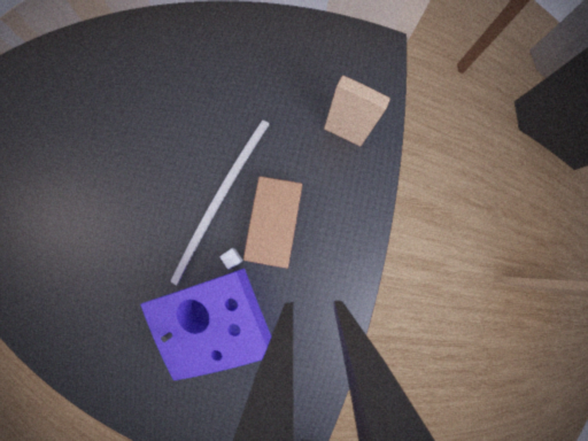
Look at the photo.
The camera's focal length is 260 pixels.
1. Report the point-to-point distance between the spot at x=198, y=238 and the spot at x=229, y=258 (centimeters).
6
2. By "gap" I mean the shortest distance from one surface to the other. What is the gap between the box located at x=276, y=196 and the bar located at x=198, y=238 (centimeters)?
4
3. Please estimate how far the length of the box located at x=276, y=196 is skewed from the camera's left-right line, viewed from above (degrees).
80
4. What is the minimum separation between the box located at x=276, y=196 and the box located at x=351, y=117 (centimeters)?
11
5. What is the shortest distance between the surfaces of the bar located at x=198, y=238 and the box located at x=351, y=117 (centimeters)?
9
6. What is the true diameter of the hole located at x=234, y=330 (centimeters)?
2
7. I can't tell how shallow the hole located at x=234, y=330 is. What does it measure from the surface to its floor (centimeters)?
1
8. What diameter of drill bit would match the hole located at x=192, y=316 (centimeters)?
5
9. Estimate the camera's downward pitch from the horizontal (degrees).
83
